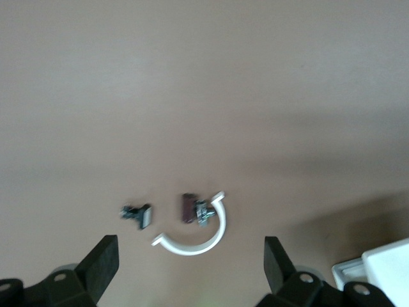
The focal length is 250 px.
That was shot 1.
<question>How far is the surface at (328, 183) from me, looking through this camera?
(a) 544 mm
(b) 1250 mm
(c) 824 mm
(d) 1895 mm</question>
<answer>a</answer>
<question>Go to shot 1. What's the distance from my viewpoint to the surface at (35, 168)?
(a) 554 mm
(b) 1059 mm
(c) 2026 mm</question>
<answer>a</answer>
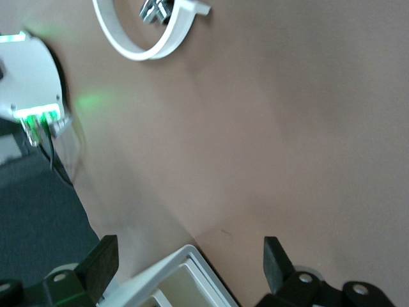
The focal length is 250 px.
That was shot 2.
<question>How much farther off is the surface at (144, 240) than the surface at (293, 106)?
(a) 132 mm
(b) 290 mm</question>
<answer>b</answer>
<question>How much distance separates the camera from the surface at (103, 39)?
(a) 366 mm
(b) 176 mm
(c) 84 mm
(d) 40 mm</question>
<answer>a</answer>
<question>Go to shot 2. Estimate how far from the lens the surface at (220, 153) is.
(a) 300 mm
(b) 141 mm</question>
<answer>a</answer>
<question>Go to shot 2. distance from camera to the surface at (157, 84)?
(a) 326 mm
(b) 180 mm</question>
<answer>a</answer>
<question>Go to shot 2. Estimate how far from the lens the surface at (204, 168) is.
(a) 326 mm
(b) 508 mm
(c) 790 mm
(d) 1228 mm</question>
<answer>a</answer>
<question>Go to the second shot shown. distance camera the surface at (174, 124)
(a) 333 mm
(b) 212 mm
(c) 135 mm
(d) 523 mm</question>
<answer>a</answer>
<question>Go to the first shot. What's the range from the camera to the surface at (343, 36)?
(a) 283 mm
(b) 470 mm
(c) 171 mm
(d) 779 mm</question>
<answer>b</answer>
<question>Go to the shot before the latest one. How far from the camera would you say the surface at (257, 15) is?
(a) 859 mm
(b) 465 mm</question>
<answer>b</answer>
